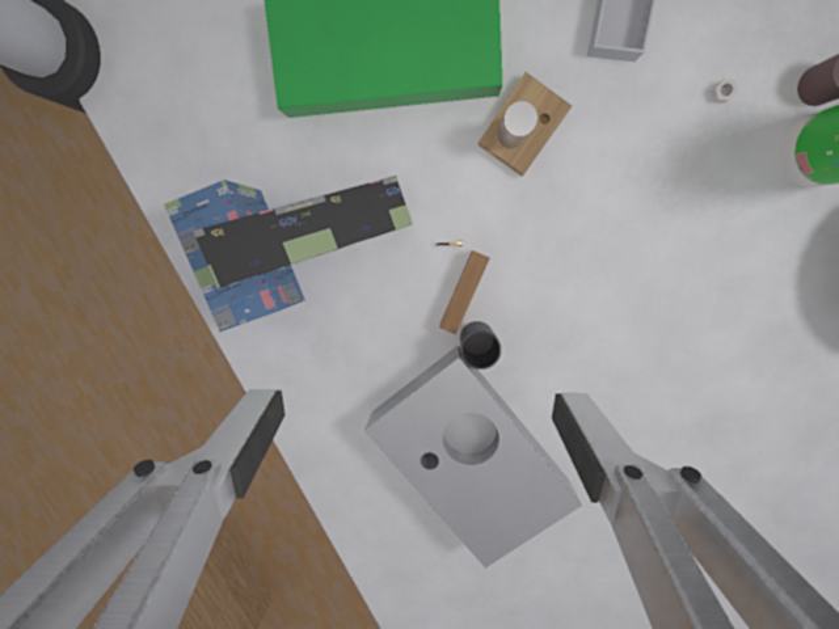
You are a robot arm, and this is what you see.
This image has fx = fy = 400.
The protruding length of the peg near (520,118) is 42 millimeters.
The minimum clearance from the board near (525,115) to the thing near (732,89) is 119 millimeters.
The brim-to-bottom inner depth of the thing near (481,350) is 42 millimeters.
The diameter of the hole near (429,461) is 18 millimeters.
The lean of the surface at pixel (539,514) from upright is 90 degrees.
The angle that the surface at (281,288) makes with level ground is 90 degrees.
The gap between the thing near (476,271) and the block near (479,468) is 15 millimeters.
